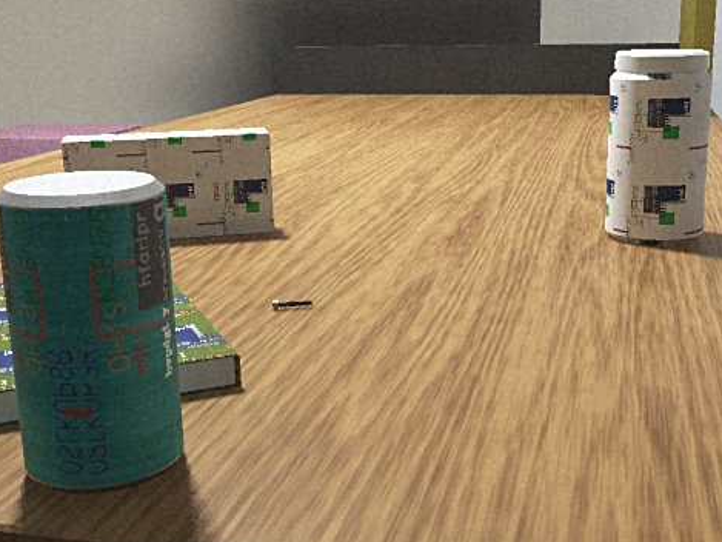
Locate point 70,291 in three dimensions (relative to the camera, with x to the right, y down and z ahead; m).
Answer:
(-0.110, 0.008, 0.377)

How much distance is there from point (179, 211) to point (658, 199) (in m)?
0.395

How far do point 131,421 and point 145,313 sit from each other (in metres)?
0.044

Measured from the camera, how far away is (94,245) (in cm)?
37.5

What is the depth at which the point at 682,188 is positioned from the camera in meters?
0.772

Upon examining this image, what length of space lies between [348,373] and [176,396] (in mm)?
130

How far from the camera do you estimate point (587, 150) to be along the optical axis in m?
1.323

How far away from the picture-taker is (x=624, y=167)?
78.4cm

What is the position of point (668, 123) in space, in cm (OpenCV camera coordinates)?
(23.8, -11.4, 75.8)

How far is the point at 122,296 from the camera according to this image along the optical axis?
38.4 centimetres

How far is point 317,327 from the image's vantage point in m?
0.606

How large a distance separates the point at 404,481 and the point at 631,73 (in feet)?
1.563

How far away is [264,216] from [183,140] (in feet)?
0.308

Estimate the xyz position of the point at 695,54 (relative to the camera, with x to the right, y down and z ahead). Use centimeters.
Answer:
(25.6, -16.6, 75.2)

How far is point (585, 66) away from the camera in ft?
7.004

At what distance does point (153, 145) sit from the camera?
0.828m

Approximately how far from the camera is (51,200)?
1.216ft
